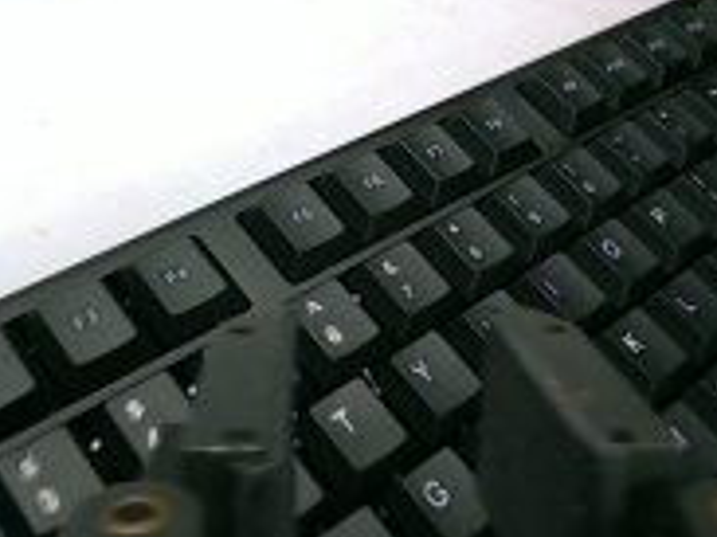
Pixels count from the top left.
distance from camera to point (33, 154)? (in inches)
7.6 in
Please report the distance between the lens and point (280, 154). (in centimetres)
21.1 cm
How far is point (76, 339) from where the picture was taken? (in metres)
0.141 m
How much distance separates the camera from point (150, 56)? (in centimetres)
22.2 cm
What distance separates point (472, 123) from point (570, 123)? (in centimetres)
2.8 cm
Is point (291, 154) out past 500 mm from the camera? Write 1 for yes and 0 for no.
0
